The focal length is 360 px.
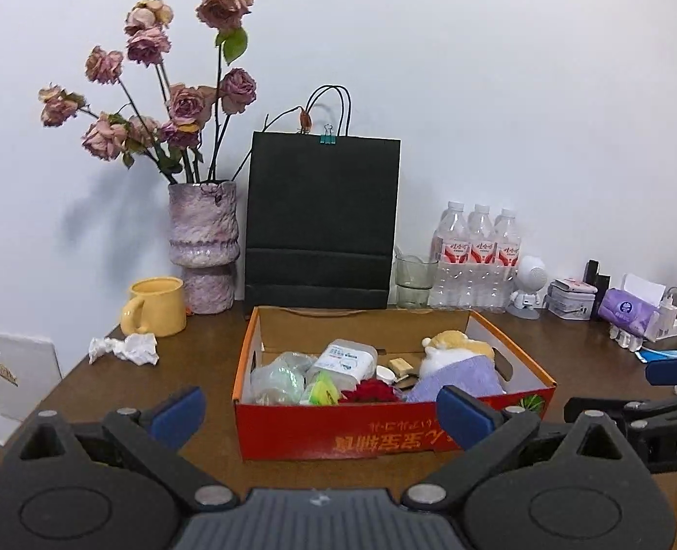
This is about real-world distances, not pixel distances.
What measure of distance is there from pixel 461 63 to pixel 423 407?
0.685 meters

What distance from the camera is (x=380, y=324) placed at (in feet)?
1.697

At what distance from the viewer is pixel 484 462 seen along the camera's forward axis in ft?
0.215

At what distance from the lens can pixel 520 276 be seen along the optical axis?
713 millimetres

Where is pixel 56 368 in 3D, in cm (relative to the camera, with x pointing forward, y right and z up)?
(74.7, -76.6, -24.2)

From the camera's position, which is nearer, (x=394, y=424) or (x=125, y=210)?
(x=394, y=424)

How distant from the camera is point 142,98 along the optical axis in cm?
61.3

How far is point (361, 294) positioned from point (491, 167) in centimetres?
39.6

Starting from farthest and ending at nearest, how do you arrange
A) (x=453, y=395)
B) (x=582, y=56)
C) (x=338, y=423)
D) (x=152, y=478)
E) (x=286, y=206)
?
(x=582, y=56) > (x=286, y=206) > (x=338, y=423) > (x=453, y=395) > (x=152, y=478)

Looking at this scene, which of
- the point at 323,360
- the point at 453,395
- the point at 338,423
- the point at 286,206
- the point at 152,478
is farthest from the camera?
the point at 286,206

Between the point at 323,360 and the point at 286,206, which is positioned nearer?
the point at 323,360

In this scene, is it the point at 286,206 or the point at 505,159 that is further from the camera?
the point at 505,159

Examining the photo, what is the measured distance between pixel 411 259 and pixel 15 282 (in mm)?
999

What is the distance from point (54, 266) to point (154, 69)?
0.514 metres

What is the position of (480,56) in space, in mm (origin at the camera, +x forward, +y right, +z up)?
(639, 308, 472)

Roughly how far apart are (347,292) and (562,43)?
0.810 m

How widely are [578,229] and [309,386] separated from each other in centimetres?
77.8

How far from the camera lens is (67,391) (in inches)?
13.77

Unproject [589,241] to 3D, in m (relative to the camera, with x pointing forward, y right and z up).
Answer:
(0.764, 0.636, 0.095)

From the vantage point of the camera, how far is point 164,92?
0.570m

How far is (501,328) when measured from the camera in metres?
0.656

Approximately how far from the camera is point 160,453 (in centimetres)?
6.5

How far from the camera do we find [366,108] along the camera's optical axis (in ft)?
2.163
